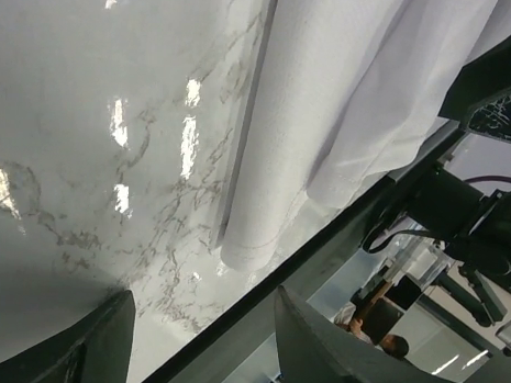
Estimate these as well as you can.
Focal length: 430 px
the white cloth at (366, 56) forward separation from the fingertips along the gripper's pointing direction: 7.6 cm
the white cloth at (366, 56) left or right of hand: right
